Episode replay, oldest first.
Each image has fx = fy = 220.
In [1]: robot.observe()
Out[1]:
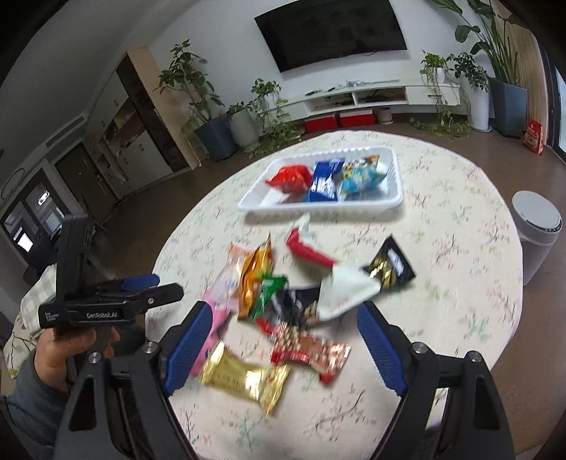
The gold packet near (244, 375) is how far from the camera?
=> The gold packet near (244, 375) lies at roughly 0.178 metres from the camera.
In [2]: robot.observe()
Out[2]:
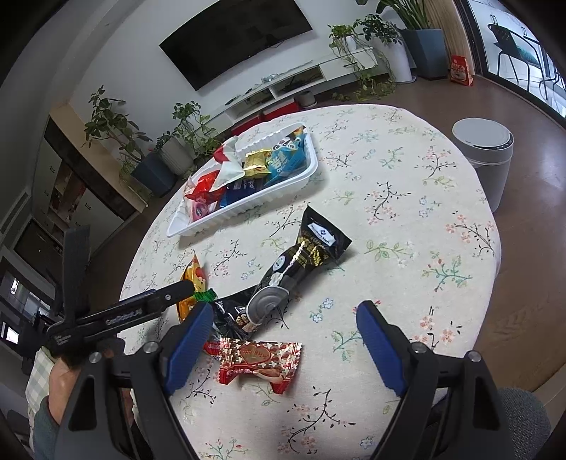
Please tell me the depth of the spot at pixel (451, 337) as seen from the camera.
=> The photo places the spot at pixel (451, 337) at a depth of 0.101 metres.
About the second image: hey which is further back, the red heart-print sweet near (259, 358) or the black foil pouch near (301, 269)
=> Of the red heart-print sweet near (259, 358) and the black foil pouch near (301, 269), the one sitting further away is the black foil pouch.
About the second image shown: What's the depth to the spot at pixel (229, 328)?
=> From where the picture was taken, the spot at pixel (229, 328) is about 0.174 metres away.
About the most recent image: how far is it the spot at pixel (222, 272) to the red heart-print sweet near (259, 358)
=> From the spot at pixel (222, 272) to the red heart-print sweet near (259, 358) it is 0.130 metres.
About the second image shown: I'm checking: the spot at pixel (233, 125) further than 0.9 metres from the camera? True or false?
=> True.
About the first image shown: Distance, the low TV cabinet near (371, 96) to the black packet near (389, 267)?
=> Measured in 3D, the distance from the low TV cabinet near (371, 96) to the black packet near (389, 267) is 2.166 metres.
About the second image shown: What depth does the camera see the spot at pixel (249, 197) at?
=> The spot at pixel (249, 197) is at a depth of 0.263 metres.
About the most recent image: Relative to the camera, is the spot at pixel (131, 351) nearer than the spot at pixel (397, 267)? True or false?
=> False.
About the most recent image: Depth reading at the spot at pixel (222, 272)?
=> The photo places the spot at pixel (222, 272) at a depth of 0.253 metres.
